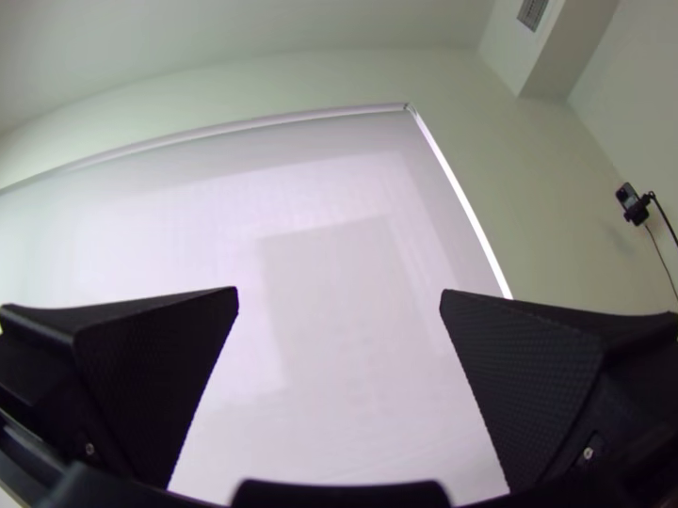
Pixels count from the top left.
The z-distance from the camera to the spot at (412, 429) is 620 millimetres.
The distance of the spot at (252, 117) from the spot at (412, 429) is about 1010 millimetres.
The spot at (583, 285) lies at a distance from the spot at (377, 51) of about 1259 millimetres.
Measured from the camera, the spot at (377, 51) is 1227 millimetres away.
